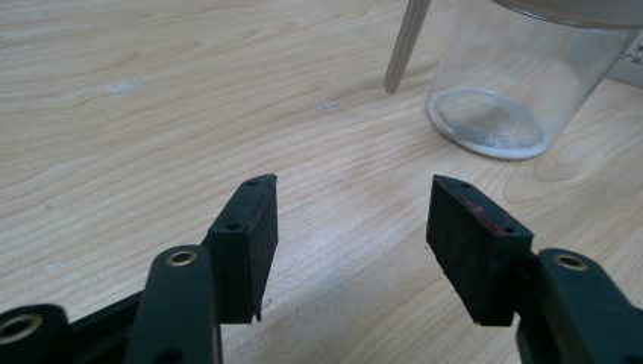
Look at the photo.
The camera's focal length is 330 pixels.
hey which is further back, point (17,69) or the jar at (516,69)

Looks like point (17,69).

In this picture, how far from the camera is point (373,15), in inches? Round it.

Somewhere near 12 in.

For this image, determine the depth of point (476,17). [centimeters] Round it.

It's roughly 16 cm from the lens.

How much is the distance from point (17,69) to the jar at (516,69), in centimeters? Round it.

That's roughly 29 cm.

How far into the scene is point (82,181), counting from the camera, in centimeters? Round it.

Close to 15 cm.

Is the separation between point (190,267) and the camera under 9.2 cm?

Yes.

